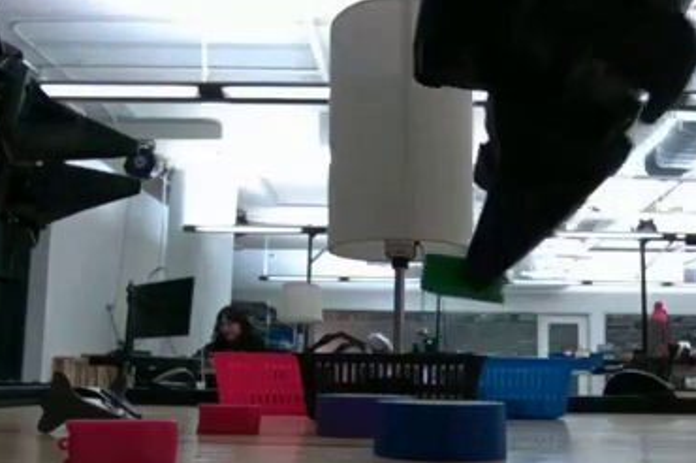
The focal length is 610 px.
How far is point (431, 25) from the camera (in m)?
0.272
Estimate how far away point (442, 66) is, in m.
0.301
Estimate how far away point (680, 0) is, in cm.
27.7
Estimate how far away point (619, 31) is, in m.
0.198
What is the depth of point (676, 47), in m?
0.197
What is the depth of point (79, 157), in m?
0.409
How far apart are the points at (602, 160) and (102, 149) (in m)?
0.333
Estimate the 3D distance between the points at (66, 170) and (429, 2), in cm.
33.0
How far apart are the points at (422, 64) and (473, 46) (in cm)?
3.3
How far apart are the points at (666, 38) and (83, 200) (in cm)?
41.5
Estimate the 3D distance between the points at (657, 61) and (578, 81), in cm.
4.0
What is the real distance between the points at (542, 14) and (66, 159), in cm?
34.0
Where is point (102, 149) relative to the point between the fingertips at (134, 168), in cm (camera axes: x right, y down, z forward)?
-0.5, -0.3, -3.7
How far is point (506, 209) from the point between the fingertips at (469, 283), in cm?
3.8
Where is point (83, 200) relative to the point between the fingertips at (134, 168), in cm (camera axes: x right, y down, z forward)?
-4.0, 2.2, 0.5
